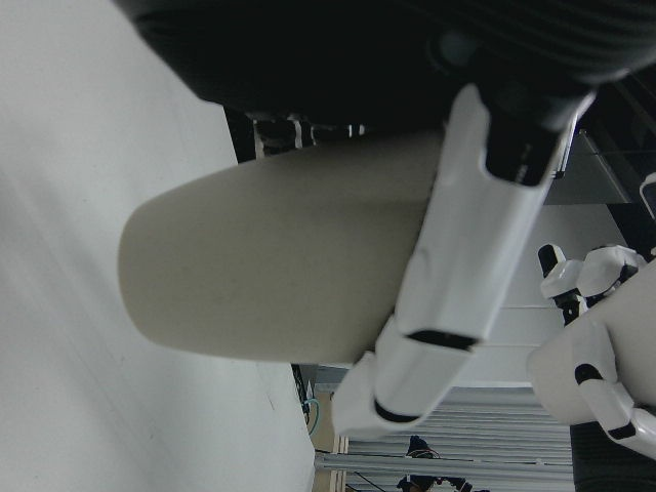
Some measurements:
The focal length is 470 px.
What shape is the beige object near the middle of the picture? Tapered, with rounded corners
In this picture, how far from the camera is the surface at <299, 285>? Measure in cm. The surface at <299, 285> appears at a camera distance of 11.2cm.
Is it more than 20cm from the camera to the beige cup at <287, 257>? No
is the camera less than 30cm away from the surface at <256, 331> Yes
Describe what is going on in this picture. A white mechanical finger with black joints is in the foreground, beside a smooth beige object that tapers toward one end. A pale surface fills the left side, and a dark, ribbed shape covers the top. On the right, more white finger segments touch another beige object, with corrugated grey panels in the background.
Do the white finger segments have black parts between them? Yes, black bands at the joints.
